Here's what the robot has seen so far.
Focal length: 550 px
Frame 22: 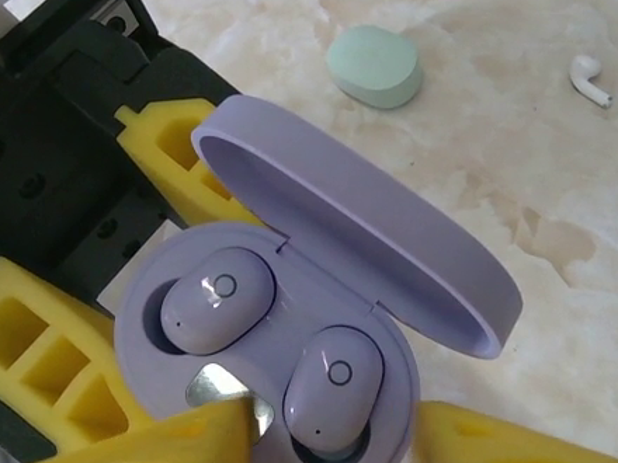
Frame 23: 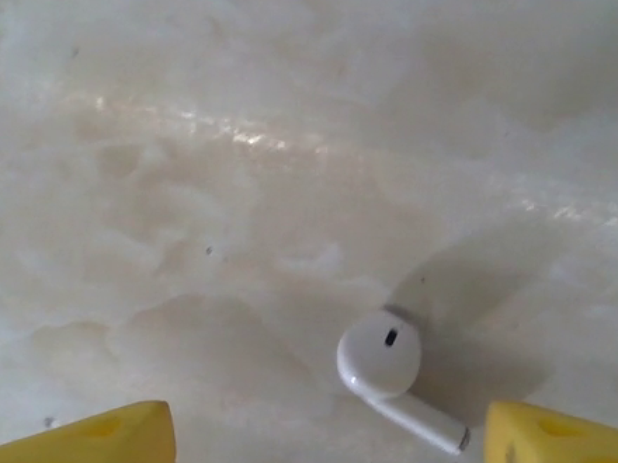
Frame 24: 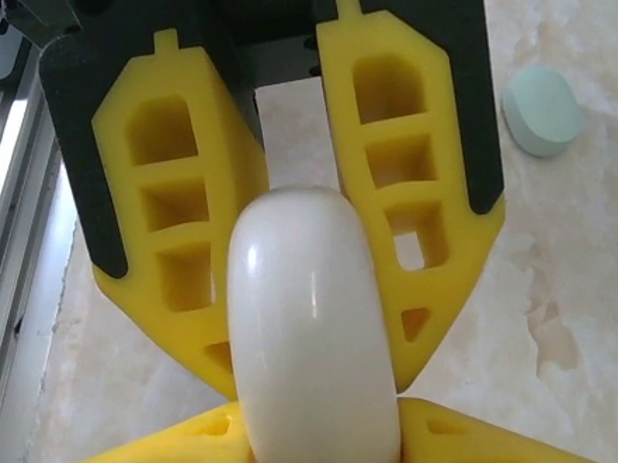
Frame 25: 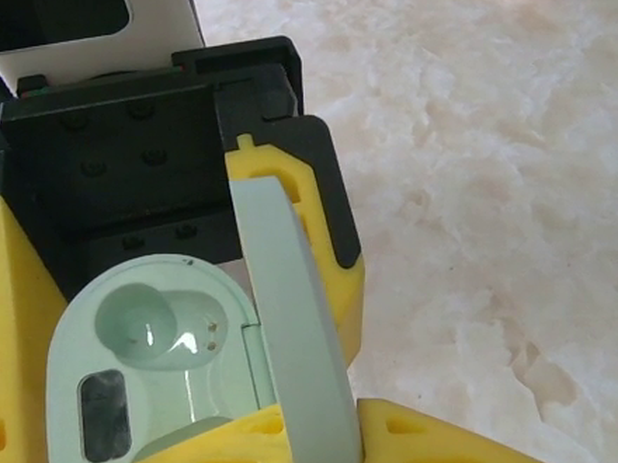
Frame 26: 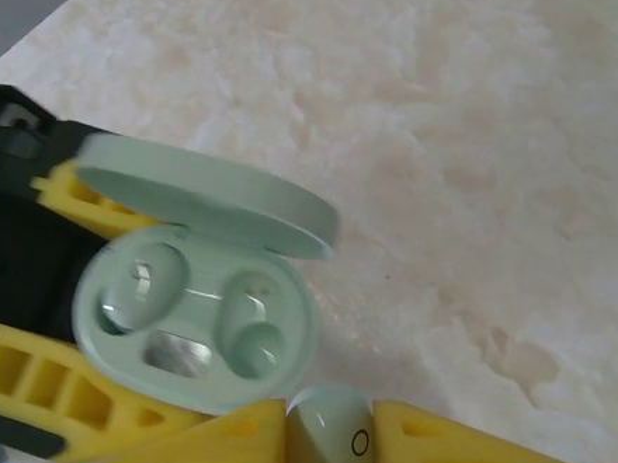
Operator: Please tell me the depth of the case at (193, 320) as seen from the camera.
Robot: roughly 0.129 meters
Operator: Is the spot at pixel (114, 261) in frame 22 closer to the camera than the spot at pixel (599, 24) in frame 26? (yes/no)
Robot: yes
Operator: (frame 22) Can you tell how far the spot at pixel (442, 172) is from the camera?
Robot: roughly 0.306 meters
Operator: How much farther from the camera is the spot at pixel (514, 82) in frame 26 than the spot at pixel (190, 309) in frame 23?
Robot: 0.236 meters
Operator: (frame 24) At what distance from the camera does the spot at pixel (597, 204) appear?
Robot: roughly 0.346 meters
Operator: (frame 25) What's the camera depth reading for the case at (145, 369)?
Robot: roughly 0.101 meters
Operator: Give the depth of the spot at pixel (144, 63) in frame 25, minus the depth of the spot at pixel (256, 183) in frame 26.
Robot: 0.042 meters
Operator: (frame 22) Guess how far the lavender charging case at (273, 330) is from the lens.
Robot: roughly 0.099 meters
